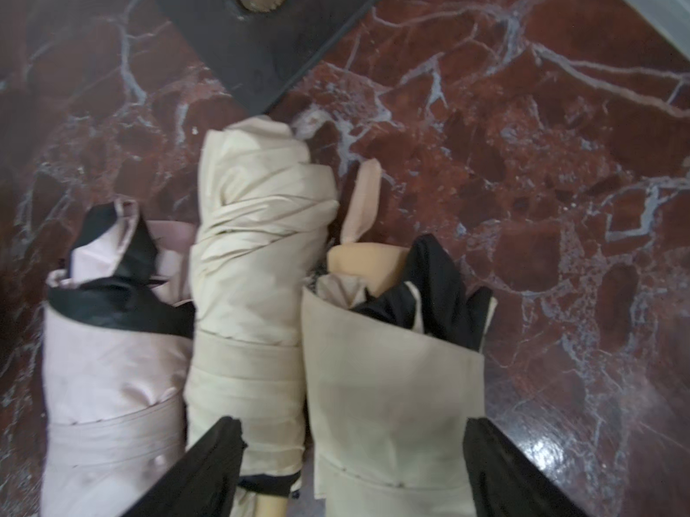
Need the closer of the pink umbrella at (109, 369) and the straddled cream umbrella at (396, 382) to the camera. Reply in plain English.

Depth-wise, of the pink umbrella at (109, 369) and the straddled cream umbrella at (396, 382), the nearer is the straddled cream umbrella.

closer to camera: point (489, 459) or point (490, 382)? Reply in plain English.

In the depth comparison of point (489, 459) and point (490, 382), the closer one is point (489, 459).

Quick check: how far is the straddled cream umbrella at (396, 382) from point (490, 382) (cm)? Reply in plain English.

As the crow flies, the straddled cream umbrella at (396, 382) to point (490, 382) is 7cm.

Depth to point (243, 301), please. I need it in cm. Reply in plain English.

Point (243, 301) sits 12cm from the camera.

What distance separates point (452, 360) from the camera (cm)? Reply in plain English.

The distance from the camera to point (452, 360) is 11cm.

